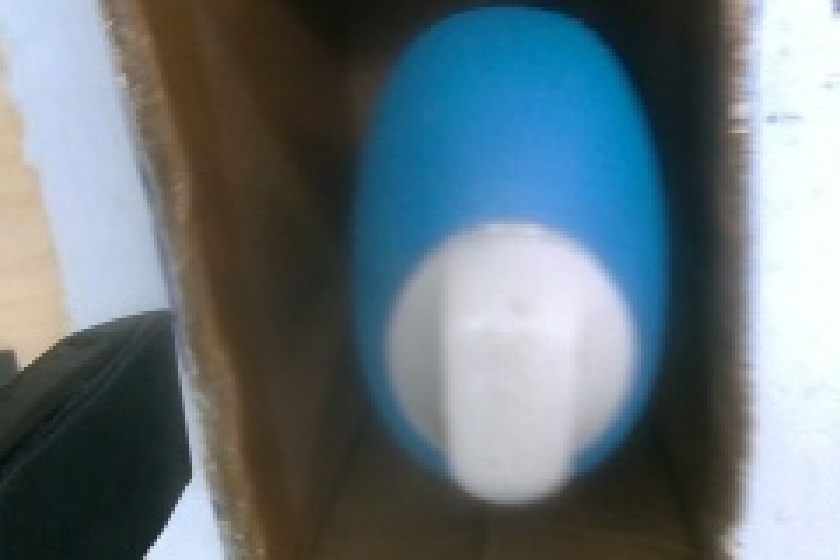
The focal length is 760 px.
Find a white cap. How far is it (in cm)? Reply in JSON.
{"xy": [512, 355], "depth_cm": 9.1}
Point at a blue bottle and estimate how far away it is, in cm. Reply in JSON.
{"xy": [509, 218], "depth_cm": 10.0}
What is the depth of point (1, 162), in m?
0.32
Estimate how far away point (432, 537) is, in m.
0.17
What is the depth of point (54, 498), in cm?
7.0
